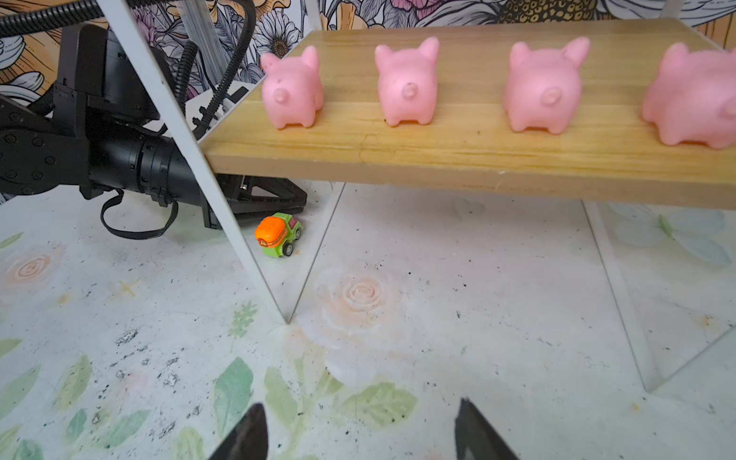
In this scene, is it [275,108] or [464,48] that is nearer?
[275,108]

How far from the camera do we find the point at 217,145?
0.17 m

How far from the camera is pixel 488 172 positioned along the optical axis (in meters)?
0.14

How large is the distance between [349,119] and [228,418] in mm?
216

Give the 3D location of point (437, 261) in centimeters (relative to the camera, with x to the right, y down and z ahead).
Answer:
(6.8, 3.0, 31.5)

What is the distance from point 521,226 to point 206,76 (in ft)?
2.20

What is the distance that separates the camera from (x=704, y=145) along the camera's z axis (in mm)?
139

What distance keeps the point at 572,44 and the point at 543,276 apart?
0.20m

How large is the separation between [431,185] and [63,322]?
1.223 feet

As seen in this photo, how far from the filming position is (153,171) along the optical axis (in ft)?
0.94

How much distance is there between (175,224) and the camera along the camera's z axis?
0.38 meters

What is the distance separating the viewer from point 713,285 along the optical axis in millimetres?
277

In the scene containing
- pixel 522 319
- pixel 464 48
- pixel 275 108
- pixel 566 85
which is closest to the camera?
pixel 566 85

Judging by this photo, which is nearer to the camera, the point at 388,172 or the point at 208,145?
the point at 388,172

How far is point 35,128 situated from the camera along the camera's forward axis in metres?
0.23

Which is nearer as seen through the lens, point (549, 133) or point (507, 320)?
point (549, 133)

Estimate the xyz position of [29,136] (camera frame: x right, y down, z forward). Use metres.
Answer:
(-0.239, -0.062, 0.220)

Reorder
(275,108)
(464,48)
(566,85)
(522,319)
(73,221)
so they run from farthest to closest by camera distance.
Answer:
(73,221) → (522,319) → (464,48) → (275,108) → (566,85)

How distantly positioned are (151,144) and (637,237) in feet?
1.54

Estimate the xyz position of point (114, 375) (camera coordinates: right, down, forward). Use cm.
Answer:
(-21.3, 11.5, 26.0)

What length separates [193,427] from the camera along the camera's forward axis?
23.0cm

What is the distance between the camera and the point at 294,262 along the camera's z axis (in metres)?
0.33

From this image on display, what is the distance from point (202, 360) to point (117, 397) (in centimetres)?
6.8
